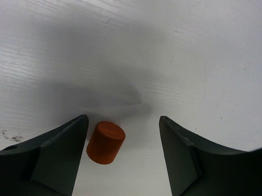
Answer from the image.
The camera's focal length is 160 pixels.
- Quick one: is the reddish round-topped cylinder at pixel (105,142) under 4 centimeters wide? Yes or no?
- Yes
